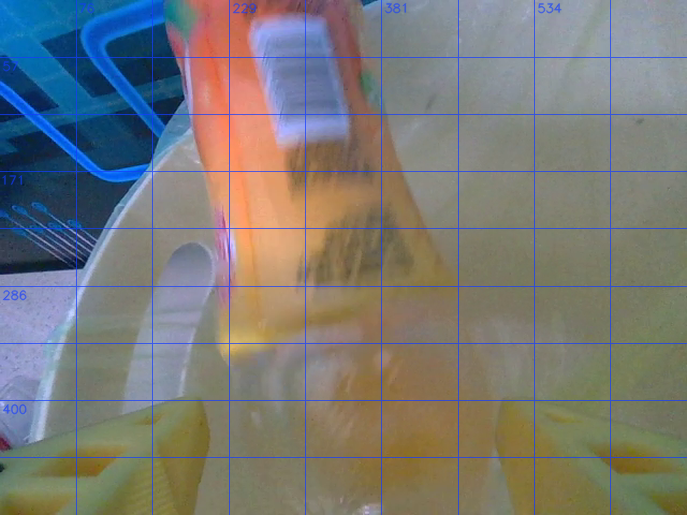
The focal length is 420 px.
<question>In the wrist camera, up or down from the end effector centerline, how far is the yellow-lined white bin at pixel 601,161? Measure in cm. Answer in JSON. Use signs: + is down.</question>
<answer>{"down_cm": -2.9}</answer>
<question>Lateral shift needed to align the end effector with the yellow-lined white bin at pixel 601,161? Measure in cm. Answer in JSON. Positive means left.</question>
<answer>{"left_cm": -11.7}</answer>
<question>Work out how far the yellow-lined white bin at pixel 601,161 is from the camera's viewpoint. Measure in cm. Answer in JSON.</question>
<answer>{"estimate_cm": 19.3}</answer>
